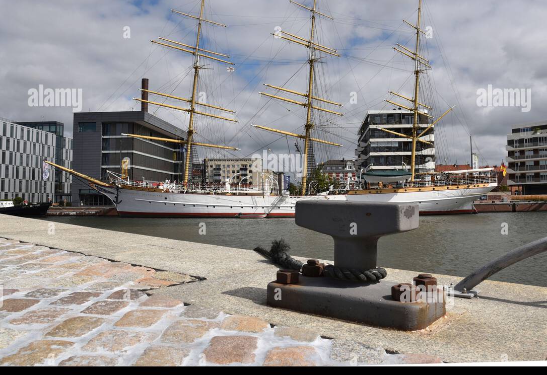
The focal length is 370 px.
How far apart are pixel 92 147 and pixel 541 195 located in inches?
3010

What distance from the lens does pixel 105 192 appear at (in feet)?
158

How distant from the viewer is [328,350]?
2421mm

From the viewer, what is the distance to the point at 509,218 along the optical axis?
37600 millimetres

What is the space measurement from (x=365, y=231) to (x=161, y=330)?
1845mm

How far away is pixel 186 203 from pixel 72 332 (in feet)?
144

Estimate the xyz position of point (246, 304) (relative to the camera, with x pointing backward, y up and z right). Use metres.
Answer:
(-3.56, -1.13, -0.26)

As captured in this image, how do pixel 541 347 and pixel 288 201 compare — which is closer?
pixel 541 347

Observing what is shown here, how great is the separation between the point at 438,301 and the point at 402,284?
396 mm

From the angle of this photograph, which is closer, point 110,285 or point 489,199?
point 110,285

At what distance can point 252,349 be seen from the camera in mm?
2408

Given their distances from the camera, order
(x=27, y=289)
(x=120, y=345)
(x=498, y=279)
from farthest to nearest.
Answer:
(x=498, y=279) → (x=27, y=289) → (x=120, y=345)

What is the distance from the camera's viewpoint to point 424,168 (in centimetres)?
6849

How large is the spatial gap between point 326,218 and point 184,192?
146ft

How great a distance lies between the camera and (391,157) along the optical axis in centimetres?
7112

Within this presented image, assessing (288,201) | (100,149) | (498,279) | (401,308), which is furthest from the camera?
(100,149)

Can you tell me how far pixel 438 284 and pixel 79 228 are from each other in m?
8.83

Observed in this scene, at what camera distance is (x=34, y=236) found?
765cm

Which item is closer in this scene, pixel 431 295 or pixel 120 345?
pixel 120 345

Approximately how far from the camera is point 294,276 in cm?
361

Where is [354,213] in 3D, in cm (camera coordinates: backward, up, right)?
(-331, -24, 73)

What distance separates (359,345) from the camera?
2.52m

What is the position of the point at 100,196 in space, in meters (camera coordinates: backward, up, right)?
(-62.35, -1.45, -29.11)
